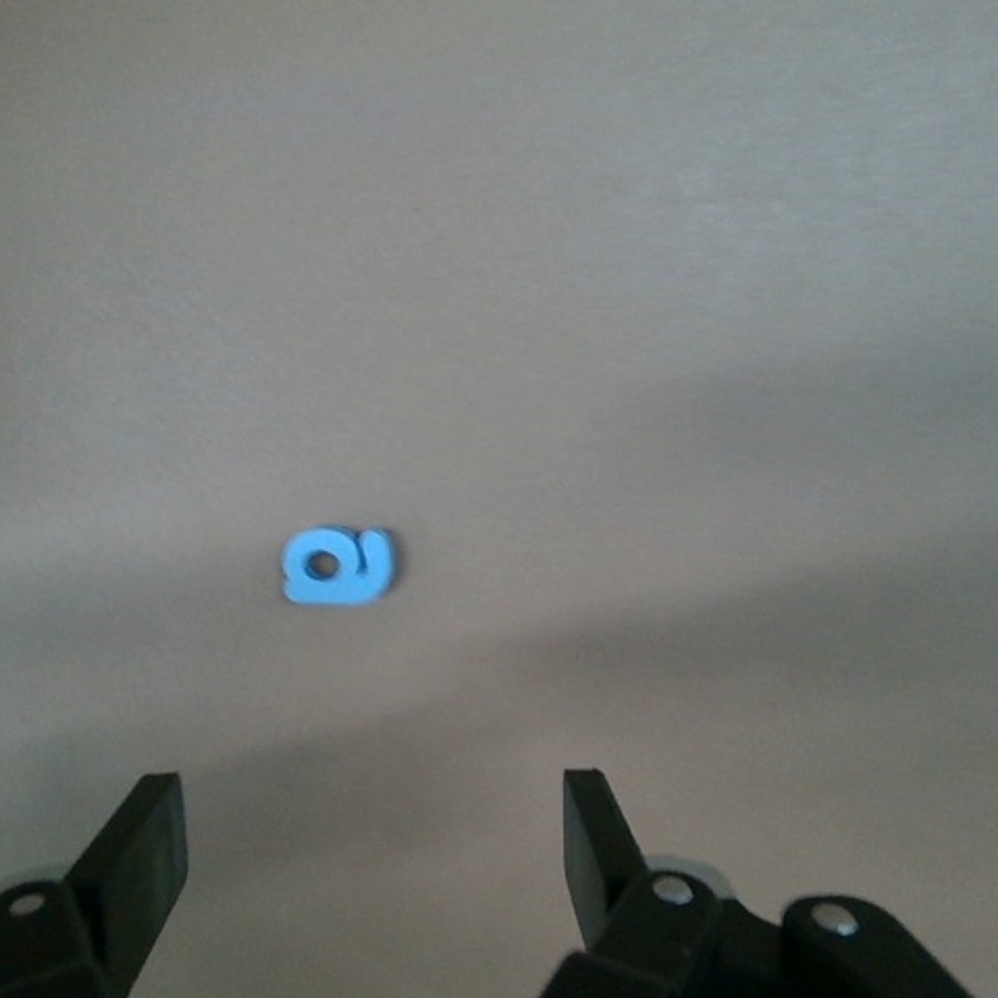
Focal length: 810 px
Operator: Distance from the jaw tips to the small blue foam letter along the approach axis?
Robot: 0.090 m.
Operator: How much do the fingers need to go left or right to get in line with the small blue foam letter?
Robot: Left by 0.009 m.
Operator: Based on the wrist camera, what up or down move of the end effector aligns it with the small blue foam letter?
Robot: Up by 0.025 m.
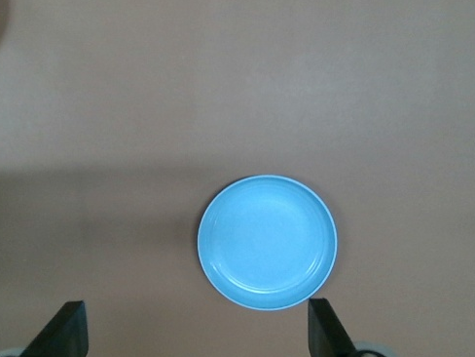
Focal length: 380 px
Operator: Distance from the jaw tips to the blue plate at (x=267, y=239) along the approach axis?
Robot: 0.378 m.
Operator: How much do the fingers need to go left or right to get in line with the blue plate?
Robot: Right by 0.079 m.
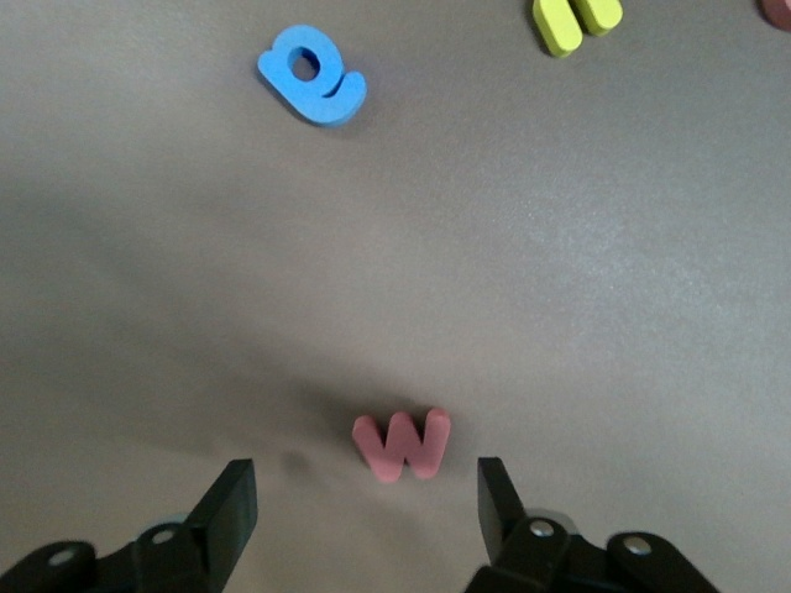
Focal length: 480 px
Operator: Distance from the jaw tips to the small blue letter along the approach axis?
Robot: 0.011 m.
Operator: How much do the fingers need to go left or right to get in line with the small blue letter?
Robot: Left by 0.013 m.
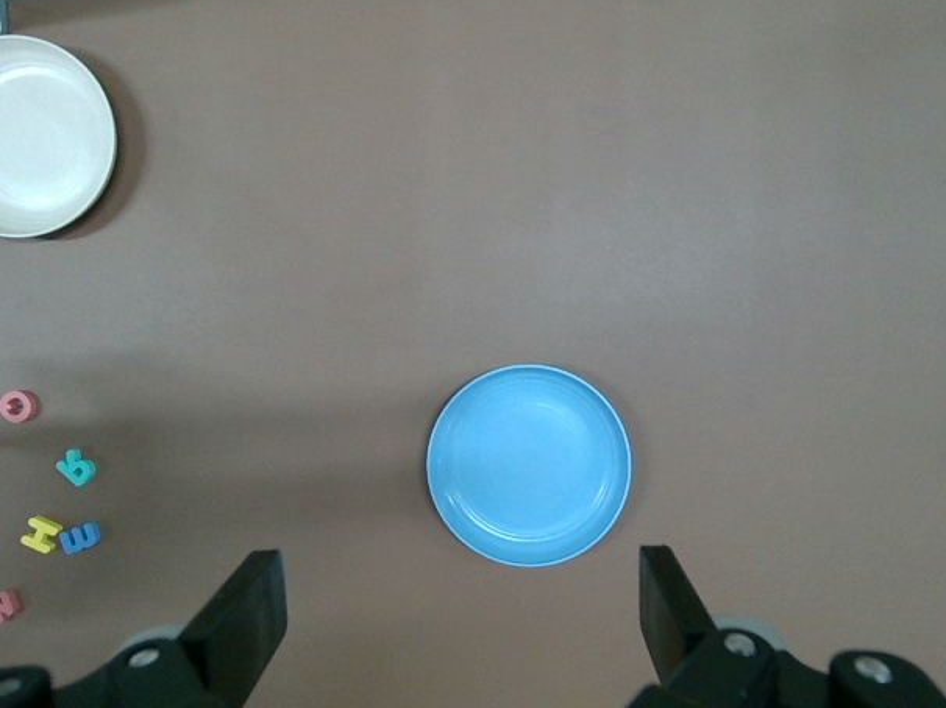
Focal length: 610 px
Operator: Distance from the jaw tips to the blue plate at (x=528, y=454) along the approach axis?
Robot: 0.425 m.
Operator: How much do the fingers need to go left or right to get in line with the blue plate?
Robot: Right by 0.040 m.
